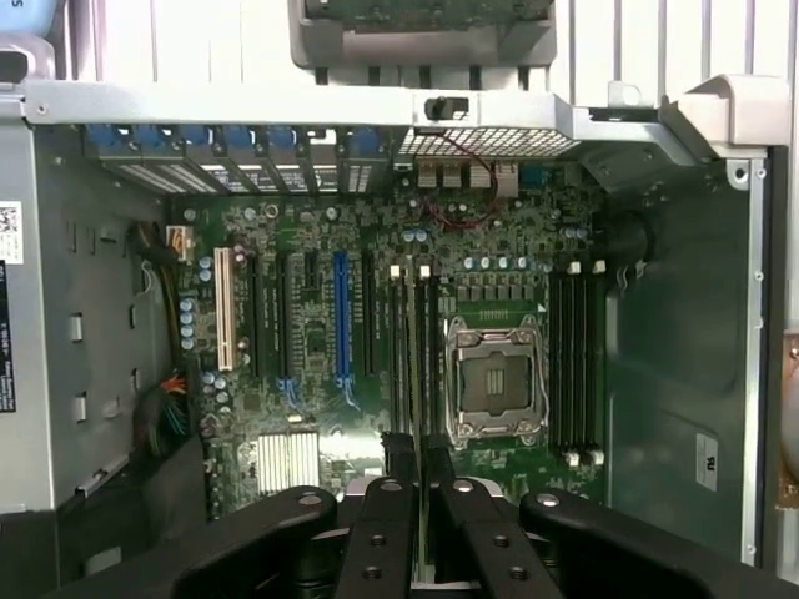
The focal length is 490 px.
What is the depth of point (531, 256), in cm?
37.9
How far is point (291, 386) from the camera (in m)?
0.357
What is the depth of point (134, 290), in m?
0.298
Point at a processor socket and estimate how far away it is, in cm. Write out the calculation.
Location: (495, 383)
Edges: (494, 330), (496, 437)
Span in pixels = √((496 − 494)² + (437 − 330)²) = 107 px
Real span ≈ 8.3 cm
Distance from the camera = focal length × real span ÷ span in pixels = 490 × 8.3 ÷ 107 = 38.0 cm
